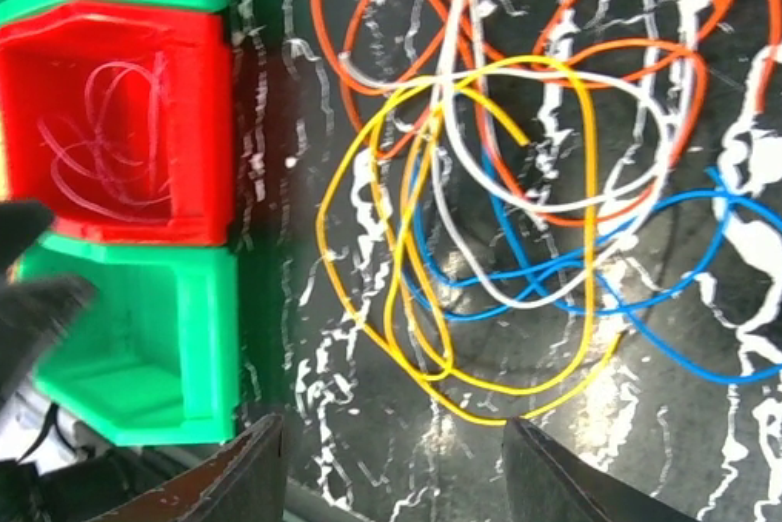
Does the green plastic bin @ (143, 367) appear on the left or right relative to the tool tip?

left

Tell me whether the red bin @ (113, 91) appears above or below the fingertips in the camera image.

above

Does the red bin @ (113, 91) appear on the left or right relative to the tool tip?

left

